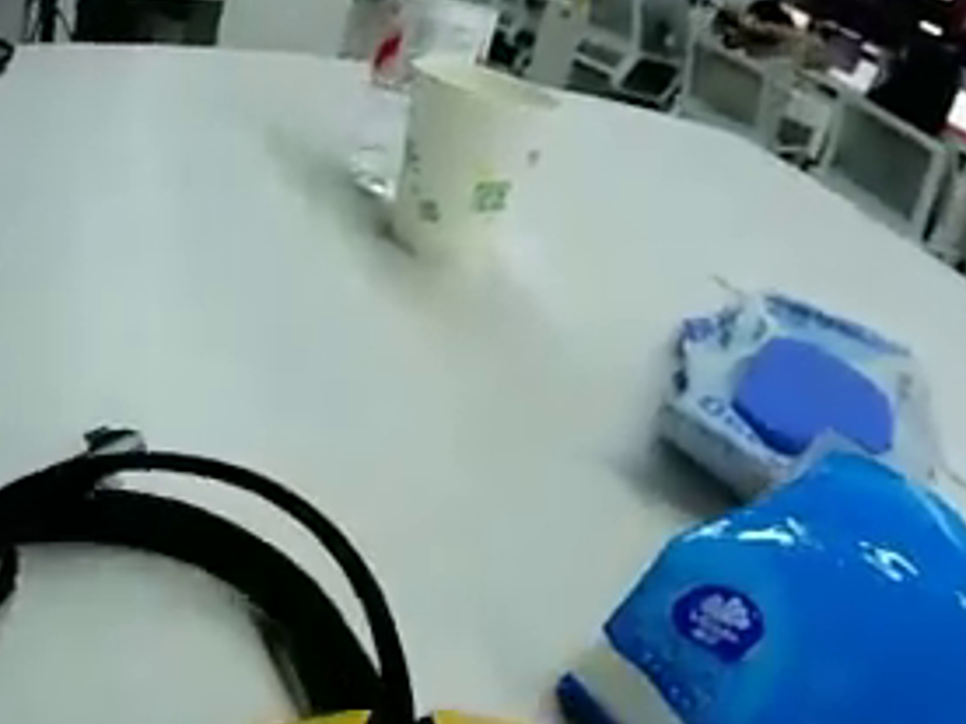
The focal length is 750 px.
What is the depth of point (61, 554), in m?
0.167
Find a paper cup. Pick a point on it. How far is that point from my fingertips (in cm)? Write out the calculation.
Where the fingertips would meet: pixel (457, 688), depth ≈ 12.8 cm
Paper cup: pixel (470, 145), depth ≈ 30.9 cm
Ahead = object depth - fingertip depth = 30.9 - 12.8 = 18.1 cm
Right of the fingertips ≈ 2.1 cm
Down from the fingertips ≈ -15.9 cm
Straight-line distance = √(ahead² + right² + down²) = √(18.1² + 2.1² + (-15.9)²) = 24.2 cm
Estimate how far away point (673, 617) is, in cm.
14.0
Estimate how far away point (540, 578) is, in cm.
19.9
